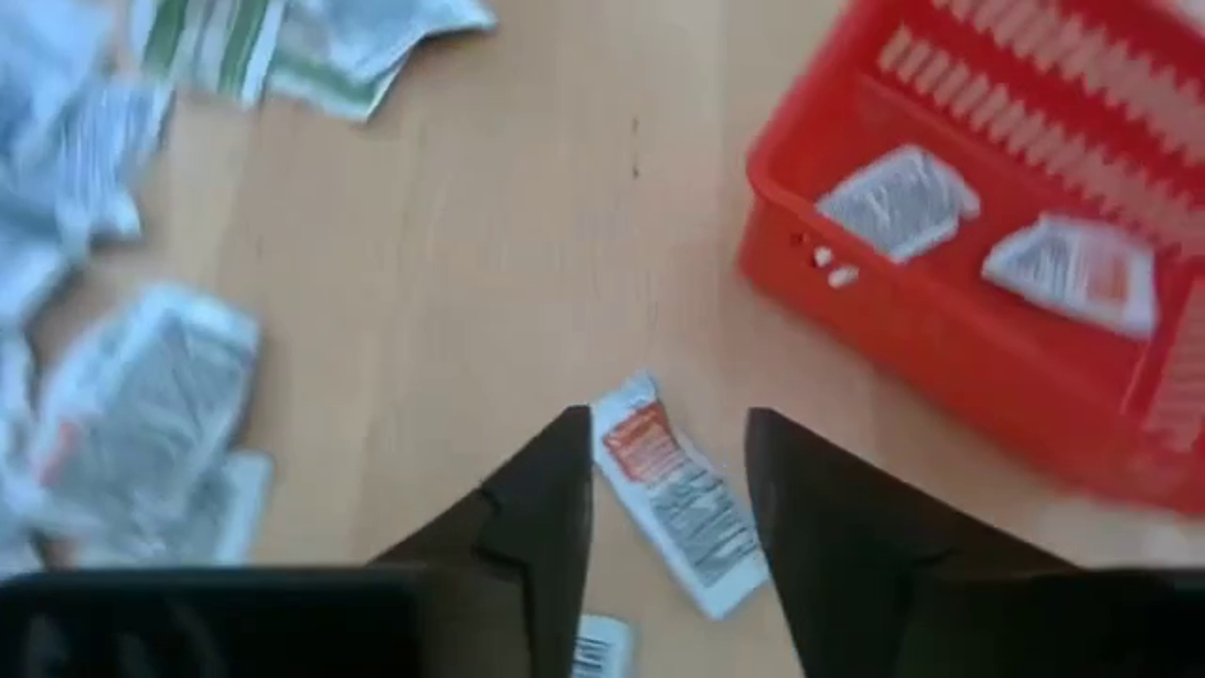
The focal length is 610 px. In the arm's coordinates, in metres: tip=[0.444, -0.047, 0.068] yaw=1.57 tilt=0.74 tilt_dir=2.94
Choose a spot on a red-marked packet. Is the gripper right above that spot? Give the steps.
Red-marked packet: pixel (680, 500)
Spot straight below the gripper: (602, 490)
Gap right in the image ≈ 0.021 m
Gap up in the image ≈ -0.003 m
Image right, in the arm's axes = (cos(yaw), sin(yaw)) = (cos(1.57), sin(1.57)) = (0.001, 1.000)
Image up, in the arm's axes = (-sin(yaw), cos(yaw)) = (-1.000, 0.001)
Move = gap right * image right + gap up * image up = 0.021 * (0.001, 1.000) + (-0.003) * (-1.000, 0.001) = (0.003, 0.021) m
Target = tip + move = (0.444, -0.047) + (0.003, 0.021) = (0.447, -0.026) m
Distance to move = sqrt(0.003^2 + 0.021^2) = 0.021 m
Lined up (within 0.02 m)? 0.021 >= 0.02, so no
